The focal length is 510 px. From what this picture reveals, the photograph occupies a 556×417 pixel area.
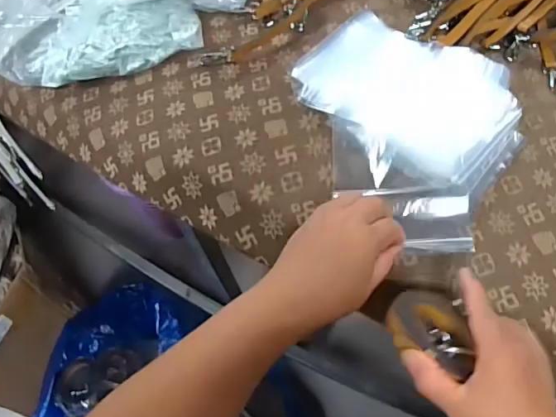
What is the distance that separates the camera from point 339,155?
48.1cm

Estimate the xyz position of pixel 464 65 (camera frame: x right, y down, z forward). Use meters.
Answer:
(0.183, -0.148, 0.480)

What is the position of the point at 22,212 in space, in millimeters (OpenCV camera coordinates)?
(-626, 3, 1119)

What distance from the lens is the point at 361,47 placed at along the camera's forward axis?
51.7 centimetres

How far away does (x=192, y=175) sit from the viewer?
1.606 feet

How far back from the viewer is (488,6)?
54.2cm

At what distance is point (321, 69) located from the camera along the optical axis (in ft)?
1.70

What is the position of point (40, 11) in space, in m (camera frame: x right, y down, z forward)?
(-0.358, -0.274, 0.640)

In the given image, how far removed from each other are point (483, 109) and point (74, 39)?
0.49m

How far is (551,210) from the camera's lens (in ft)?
1.40

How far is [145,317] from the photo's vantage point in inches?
42.16

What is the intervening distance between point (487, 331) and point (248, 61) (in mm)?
388

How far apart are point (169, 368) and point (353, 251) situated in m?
0.15

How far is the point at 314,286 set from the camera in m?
0.34

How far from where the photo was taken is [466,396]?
0.30 m
